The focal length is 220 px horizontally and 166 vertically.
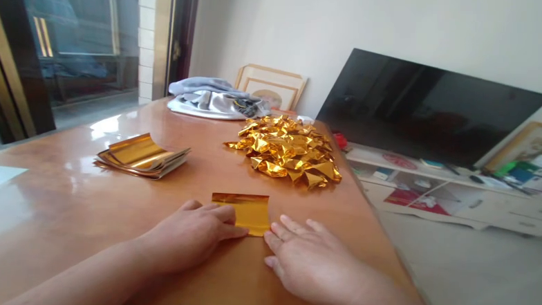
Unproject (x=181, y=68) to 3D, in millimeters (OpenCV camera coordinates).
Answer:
(-557, -693, 1312)

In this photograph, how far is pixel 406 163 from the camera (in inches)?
64.46

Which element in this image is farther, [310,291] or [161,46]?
[161,46]

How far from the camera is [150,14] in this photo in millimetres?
1131

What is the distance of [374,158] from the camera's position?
1.570 meters

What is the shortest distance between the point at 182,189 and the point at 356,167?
1.379 meters

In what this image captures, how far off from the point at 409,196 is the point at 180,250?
6.844 ft

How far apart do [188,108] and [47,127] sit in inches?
17.88

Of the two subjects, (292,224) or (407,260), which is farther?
(407,260)

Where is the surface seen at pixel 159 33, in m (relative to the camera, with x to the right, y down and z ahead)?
(-0.638, -0.897, 1.191)

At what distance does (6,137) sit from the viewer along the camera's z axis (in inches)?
27.04

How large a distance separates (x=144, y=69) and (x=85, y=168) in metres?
1.301

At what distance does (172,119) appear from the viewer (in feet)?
4.826

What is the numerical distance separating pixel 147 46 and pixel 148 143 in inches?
48.05

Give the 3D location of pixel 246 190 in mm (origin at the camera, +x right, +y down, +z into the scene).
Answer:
(-55, 110, 492)

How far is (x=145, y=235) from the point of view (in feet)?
0.858

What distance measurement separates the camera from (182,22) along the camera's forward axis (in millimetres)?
1157

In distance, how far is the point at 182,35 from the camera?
3.941 feet

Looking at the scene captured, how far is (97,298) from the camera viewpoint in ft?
0.679

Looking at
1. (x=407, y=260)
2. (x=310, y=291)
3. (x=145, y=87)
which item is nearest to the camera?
(x=310, y=291)

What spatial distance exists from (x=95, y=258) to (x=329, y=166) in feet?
1.638

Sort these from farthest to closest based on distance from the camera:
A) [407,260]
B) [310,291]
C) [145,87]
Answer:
[407,260] → [145,87] → [310,291]
